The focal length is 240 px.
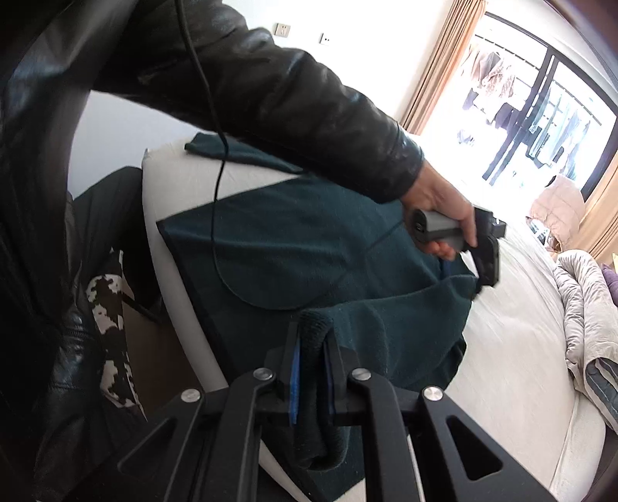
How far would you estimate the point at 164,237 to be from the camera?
284 millimetres

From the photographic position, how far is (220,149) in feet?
1.412

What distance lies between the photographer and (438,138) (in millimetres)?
2487

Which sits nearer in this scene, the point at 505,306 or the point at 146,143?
the point at 505,306

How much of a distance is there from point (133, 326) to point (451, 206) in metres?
0.993

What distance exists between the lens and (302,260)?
331 millimetres

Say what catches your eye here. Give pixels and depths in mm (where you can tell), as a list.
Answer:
- black cable (216,193)
- black leather sleeve (301,116)
- bed (513,348)
- sweater (293,247): 334 mm

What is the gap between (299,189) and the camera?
43.4cm

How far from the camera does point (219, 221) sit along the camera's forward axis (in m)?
0.332

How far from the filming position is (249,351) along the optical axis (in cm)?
23.7

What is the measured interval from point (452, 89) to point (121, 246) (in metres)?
3.346

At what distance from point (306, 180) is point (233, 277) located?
27.1 centimetres

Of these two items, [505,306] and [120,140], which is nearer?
[505,306]

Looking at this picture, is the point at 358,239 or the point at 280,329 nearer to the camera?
the point at 280,329

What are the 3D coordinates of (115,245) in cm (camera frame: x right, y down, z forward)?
(-34.3, -3.8, 32.4)

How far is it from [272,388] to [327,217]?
0.363m

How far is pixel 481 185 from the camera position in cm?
102.0

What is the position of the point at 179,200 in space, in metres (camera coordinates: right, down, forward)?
(-0.214, -0.110, 0.348)
